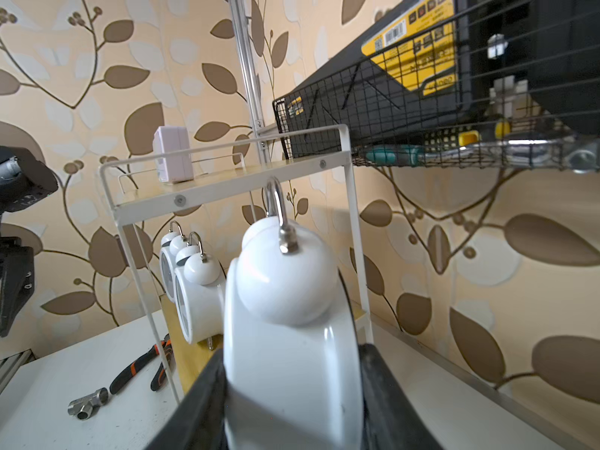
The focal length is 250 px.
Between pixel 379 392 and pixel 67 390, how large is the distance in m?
0.701

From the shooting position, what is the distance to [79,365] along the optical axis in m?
0.562

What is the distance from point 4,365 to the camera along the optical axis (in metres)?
0.599

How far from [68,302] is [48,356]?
0.396ft

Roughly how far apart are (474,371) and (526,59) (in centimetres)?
39.8

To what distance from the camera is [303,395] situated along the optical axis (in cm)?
7.5

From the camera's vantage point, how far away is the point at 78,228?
2.130 ft

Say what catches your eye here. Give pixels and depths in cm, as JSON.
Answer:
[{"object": "yellow label", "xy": [413, 26], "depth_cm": 18.4}]

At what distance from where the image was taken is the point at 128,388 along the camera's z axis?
1.558ft

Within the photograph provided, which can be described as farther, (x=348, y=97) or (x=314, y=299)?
(x=348, y=97)

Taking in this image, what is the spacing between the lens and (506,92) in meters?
0.175

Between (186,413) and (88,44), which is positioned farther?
(88,44)

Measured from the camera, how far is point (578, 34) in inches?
5.22

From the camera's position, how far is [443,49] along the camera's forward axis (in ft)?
0.566

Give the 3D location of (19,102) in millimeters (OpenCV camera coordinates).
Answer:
(-658, -266, 561)

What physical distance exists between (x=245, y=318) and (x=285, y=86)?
0.677 m

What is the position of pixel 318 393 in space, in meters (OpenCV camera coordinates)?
(0.005, 0.046, 0.075)

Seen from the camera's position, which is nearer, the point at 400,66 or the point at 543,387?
the point at 400,66
